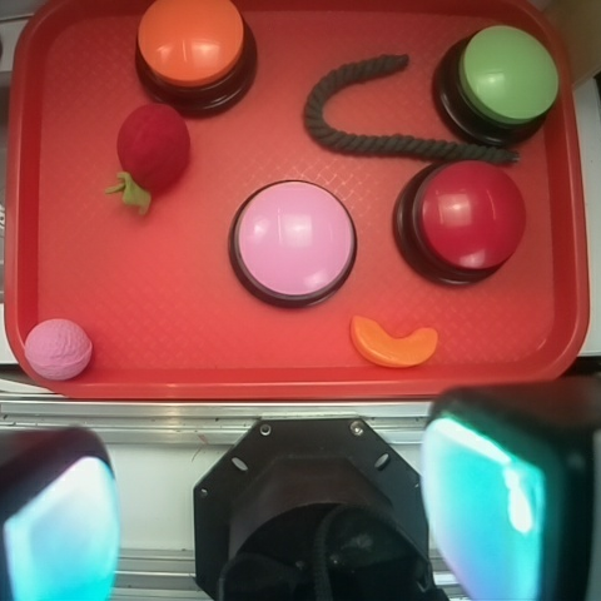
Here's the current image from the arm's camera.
width of the plush ball at <58, 343> (inches) ... 1.6
